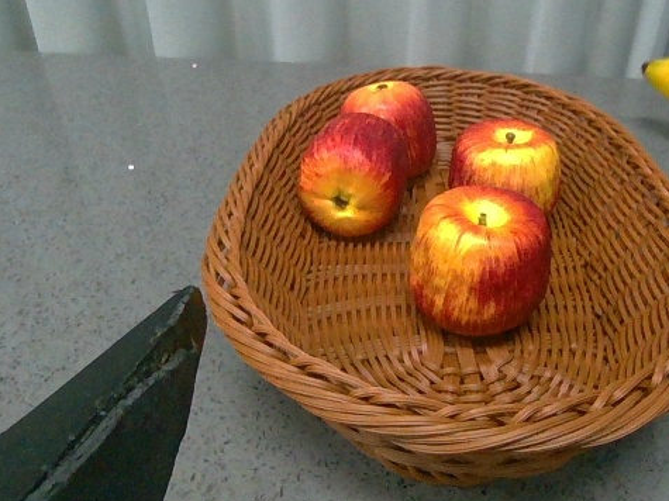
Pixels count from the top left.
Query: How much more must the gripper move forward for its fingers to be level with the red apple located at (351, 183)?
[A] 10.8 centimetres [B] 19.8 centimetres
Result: B
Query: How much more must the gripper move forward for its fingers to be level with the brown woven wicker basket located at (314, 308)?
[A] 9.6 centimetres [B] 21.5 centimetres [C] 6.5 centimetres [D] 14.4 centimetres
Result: D
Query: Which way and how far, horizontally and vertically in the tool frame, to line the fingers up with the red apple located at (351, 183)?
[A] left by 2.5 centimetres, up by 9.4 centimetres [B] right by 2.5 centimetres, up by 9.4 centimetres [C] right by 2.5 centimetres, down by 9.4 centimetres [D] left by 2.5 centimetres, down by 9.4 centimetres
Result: D
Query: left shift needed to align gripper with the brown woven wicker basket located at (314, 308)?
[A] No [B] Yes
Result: B
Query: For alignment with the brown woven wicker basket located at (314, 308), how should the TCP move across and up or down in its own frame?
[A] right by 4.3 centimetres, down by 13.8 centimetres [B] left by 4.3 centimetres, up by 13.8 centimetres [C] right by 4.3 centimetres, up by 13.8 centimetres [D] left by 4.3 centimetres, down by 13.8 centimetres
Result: D
